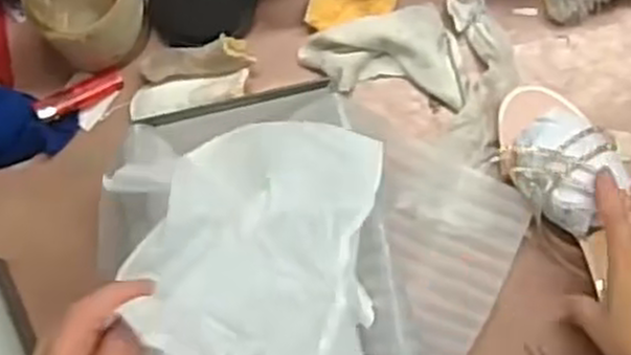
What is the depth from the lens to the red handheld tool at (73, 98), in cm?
69.5
